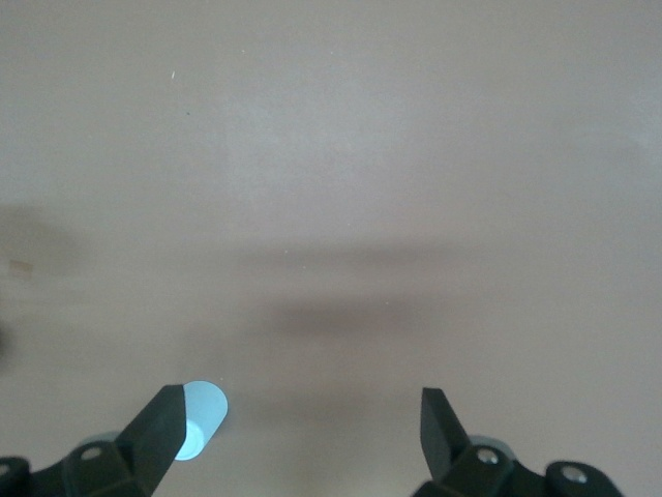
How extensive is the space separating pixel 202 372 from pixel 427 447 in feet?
1.602

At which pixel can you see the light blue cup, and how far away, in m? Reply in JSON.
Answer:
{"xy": [204, 412], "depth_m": 0.515}

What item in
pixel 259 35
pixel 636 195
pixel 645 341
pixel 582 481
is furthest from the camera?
pixel 645 341

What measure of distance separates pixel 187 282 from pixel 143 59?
0.937 ft

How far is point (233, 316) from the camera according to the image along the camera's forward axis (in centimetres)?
54.9

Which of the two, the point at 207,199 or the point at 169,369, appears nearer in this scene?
the point at 207,199

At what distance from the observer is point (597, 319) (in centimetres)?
56.7

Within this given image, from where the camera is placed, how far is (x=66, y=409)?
0.563 metres

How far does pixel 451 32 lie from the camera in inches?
19.58

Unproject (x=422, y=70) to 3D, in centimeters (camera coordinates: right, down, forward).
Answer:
(11.2, -22.7, 50.4)

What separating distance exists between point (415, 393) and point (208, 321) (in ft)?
1.021

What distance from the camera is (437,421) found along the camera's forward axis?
12.4cm

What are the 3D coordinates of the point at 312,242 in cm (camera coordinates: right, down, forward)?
(-2.8, -1.0, 53.5)

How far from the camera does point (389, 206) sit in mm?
531

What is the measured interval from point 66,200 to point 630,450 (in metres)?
0.885

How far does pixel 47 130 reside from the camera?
0.500 meters

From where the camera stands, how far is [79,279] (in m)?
0.533

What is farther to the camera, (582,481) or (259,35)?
(259,35)
